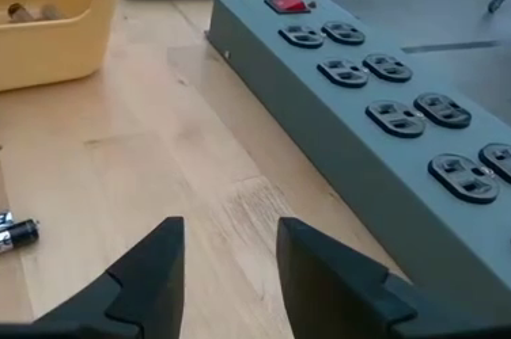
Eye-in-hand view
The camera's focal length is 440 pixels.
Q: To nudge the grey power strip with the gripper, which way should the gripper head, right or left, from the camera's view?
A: Right
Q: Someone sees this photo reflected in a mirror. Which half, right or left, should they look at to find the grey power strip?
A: Left
